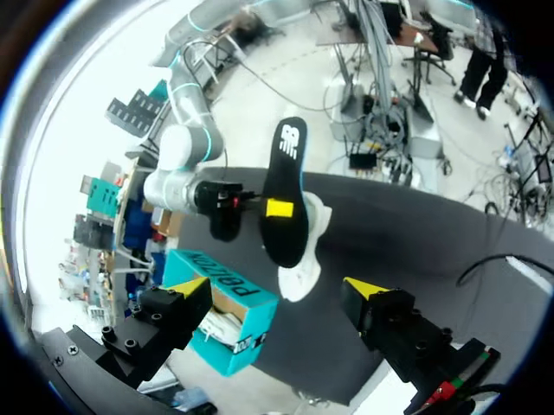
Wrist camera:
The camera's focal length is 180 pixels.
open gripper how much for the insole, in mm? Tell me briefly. Maybe 66 millimeters.
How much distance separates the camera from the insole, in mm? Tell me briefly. Looks like 293 millimeters.
